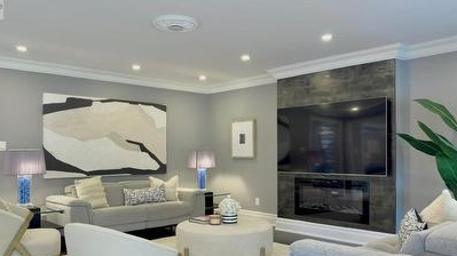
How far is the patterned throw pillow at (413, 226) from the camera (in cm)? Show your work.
Edges: (399, 239), (426, 222)
Actual size ≈ 24.0 cm
Size in pixels = √((426 - 399)² + (239 - 222)²) = 32 px
Focal length ≈ 390 px
Depth = focal length × actual size / size in pixels = 390 × 24.0 / 32 = 292.5 cm
